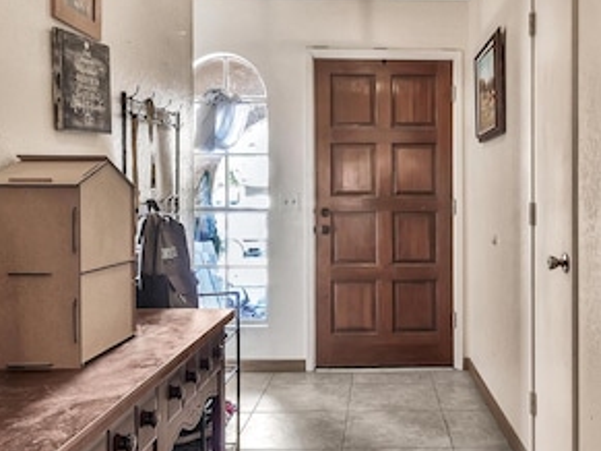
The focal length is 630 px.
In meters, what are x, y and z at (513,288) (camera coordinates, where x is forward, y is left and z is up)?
(2.94, -1.05, -0.31)

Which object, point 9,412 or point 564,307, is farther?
point 564,307

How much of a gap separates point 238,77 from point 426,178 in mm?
1449

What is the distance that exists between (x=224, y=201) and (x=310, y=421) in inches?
64.7

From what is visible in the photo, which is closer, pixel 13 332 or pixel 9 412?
pixel 9 412

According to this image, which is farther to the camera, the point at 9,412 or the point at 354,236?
the point at 354,236

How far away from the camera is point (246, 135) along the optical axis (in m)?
4.31

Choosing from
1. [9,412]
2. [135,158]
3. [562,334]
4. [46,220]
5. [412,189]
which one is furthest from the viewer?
[412,189]

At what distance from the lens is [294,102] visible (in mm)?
4261

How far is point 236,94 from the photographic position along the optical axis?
431 centimetres

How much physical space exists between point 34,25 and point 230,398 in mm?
2570

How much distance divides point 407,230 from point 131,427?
10.2ft

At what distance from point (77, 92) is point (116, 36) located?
394mm

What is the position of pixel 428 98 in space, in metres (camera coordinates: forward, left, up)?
(4.23, -0.90, 0.88)

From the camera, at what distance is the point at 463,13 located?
418 centimetres

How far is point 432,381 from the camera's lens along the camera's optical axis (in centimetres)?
401

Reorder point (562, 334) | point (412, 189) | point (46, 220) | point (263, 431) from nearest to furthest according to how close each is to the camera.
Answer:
1. point (46, 220)
2. point (562, 334)
3. point (263, 431)
4. point (412, 189)

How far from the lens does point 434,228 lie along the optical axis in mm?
4264

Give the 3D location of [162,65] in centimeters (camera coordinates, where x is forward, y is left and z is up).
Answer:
(281, 58, 69)

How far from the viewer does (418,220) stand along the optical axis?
4.27 meters

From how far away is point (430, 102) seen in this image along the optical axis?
4230 millimetres

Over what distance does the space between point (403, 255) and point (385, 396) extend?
1003mm

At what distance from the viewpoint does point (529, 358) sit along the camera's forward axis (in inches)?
103
